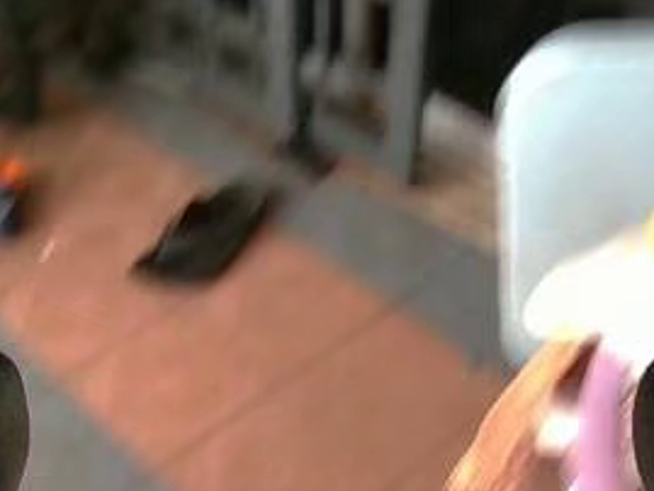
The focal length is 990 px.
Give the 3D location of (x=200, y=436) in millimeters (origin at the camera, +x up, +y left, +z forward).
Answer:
(-207, 138, 1046)

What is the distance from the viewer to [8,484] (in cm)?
9.9

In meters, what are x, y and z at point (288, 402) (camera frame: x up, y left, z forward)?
(-0.175, 0.045, 1.079)

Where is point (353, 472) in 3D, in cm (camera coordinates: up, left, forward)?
(-23.8, -2.6, 101.4)

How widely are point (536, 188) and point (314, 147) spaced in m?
0.92

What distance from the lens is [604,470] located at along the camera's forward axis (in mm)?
337

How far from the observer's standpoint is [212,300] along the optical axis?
119.1 cm

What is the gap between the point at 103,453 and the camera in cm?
103.0

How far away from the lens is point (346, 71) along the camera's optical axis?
132.0 centimetres

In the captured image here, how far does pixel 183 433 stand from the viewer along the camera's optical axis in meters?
1.05

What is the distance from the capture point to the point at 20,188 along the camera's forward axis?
129.5 cm

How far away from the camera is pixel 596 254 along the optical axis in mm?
396

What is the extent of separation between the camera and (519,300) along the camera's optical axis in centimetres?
50.3

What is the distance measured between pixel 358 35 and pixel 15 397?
1.21 metres
